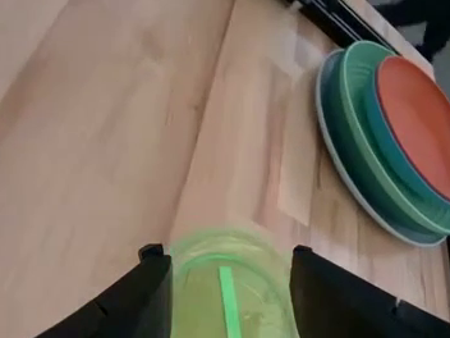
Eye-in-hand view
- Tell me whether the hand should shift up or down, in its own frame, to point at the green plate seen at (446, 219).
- down
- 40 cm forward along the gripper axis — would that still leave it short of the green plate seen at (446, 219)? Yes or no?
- no
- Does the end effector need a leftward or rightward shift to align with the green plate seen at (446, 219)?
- right
